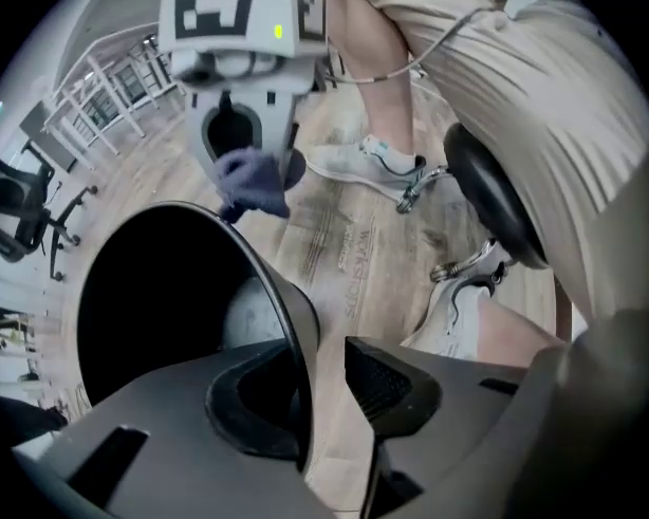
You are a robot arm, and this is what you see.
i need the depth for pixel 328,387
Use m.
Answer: Around 0.254 meters.
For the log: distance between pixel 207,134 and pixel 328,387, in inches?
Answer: 15.6 inches
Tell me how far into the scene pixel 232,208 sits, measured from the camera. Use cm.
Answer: That's 14.4 centimeters.
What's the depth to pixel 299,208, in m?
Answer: It's roughly 0.365 meters from the lens.
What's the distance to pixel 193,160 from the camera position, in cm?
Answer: About 42.8 centimeters from the camera.
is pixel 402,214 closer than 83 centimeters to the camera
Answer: yes
